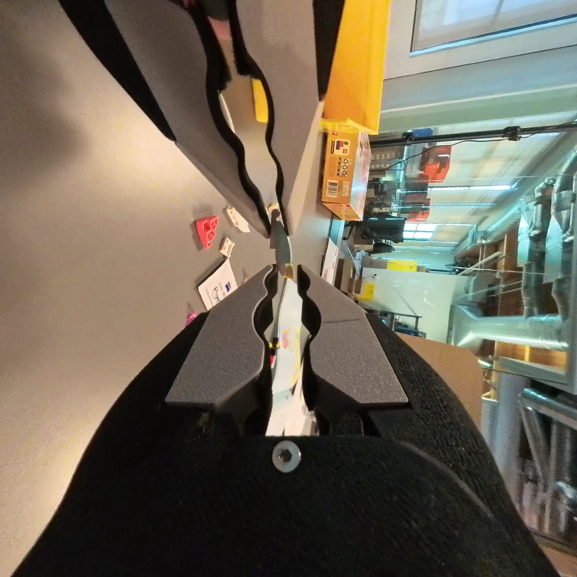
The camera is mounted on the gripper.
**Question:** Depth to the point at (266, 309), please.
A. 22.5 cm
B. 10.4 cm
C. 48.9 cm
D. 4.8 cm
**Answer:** B

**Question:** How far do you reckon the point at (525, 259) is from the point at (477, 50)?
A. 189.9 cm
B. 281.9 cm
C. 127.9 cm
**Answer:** B

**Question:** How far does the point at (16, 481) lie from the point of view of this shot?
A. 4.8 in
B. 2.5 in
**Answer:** A

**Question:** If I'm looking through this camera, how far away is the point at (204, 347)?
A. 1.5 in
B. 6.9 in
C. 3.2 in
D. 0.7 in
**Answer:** C

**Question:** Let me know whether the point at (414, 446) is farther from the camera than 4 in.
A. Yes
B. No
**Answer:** B

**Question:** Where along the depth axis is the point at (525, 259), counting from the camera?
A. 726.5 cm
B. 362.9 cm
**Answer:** B

